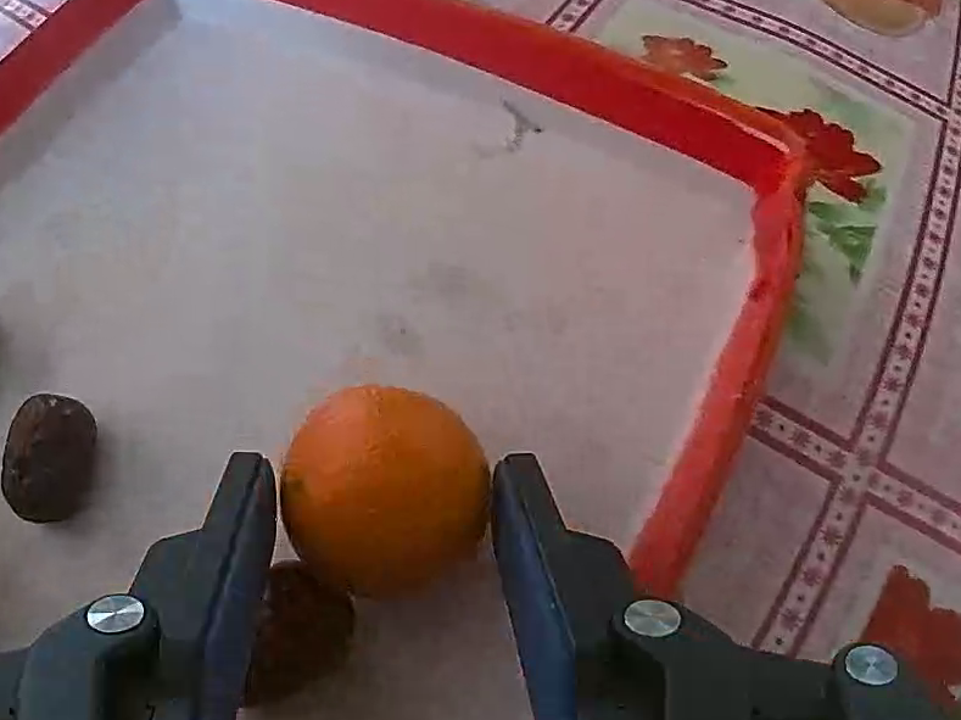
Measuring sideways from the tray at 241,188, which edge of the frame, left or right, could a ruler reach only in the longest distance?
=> right
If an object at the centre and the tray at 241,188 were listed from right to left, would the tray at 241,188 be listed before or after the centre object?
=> after
